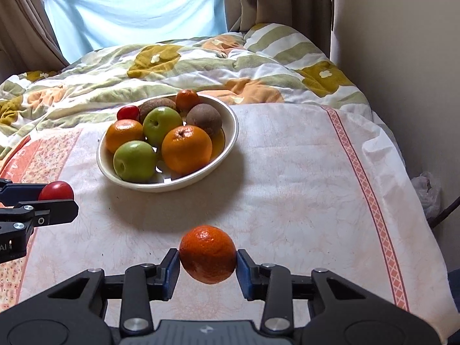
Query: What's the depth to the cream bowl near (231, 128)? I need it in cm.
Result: It's roughly 31.6 centimeters from the lens.
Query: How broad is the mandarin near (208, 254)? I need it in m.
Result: It measures about 0.033 meters.
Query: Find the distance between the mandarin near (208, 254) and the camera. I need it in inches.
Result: The mandarin near (208, 254) sits about 5.2 inches away.
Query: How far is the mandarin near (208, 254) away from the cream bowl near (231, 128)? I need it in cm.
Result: Close to 22.7 centimeters.
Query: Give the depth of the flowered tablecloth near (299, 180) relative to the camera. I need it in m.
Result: It's about 0.286 meters away.
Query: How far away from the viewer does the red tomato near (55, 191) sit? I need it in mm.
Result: Estimated at 166 millimeters.
